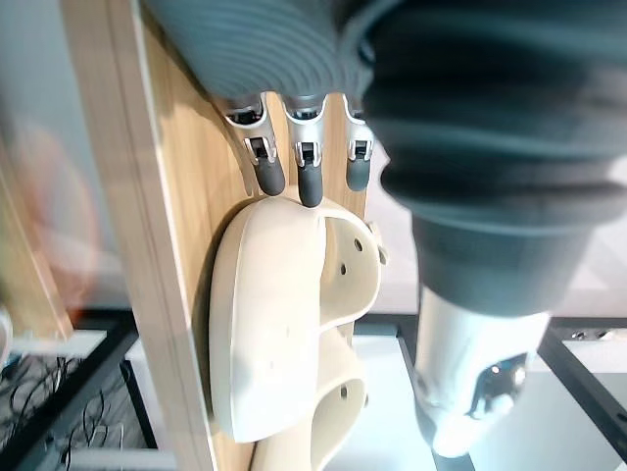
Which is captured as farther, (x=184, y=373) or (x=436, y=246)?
(x=184, y=373)

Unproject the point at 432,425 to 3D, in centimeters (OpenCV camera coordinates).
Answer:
(2.9, 4.7, 7.7)

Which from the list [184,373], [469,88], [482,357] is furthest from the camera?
[184,373]

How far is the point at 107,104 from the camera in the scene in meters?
0.05

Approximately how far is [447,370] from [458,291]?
0.02 metres

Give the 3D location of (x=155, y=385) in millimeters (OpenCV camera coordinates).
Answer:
(-47, 40, 84)

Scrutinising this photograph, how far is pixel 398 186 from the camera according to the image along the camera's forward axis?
0.06 meters

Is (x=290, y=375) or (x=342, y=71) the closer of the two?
(x=342, y=71)

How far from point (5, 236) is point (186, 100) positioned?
37.8 cm

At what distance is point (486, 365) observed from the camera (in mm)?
61

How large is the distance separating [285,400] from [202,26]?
9.8 cm

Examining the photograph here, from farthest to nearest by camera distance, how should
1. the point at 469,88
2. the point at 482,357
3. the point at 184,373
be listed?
the point at 184,373, the point at 482,357, the point at 469,88

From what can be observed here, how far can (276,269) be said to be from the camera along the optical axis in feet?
0.34

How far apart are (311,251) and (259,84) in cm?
6.8

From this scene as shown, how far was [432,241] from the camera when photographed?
0.204 ft

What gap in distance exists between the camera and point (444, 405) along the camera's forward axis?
0.07m

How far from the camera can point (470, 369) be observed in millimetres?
63

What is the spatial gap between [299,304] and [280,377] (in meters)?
0.02

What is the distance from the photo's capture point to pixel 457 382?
0.07 meters

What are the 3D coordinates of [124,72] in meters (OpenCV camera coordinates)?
(-0.033, -0.029, 0.049)

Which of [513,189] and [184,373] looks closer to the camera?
[513,189]

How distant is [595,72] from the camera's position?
0.134 feet
